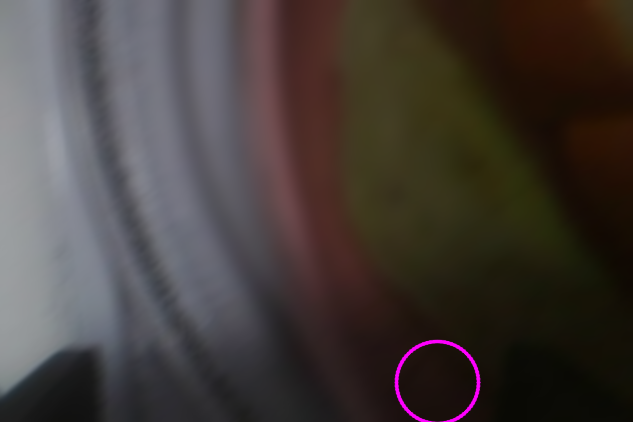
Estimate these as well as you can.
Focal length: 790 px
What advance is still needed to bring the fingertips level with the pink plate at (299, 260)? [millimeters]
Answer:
8 mm
